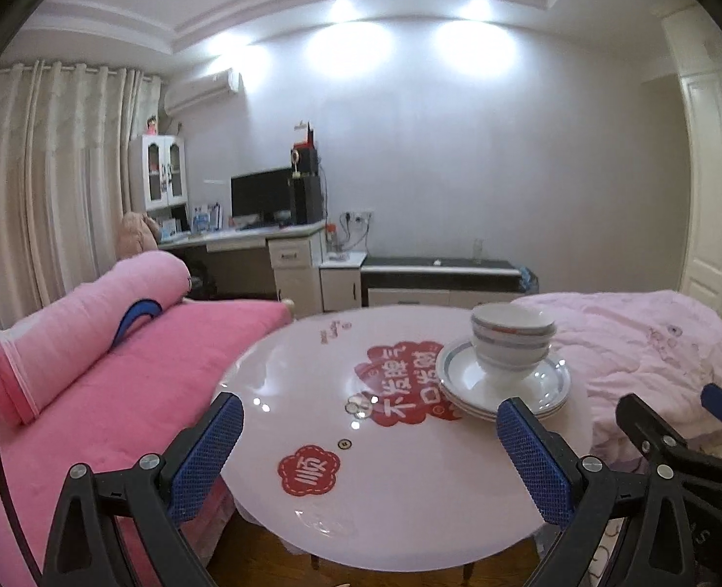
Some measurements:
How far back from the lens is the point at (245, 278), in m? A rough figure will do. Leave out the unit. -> 2.8
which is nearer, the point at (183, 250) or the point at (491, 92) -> point at (491, 92)
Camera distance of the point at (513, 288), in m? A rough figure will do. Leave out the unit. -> 2.2
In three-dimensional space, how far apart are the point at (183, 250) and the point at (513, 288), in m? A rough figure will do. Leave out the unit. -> 2.8
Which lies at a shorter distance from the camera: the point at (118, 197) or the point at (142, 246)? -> point at (142, 246)
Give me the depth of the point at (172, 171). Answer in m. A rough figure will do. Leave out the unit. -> 2.5
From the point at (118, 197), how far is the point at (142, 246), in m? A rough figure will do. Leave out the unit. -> 0.9
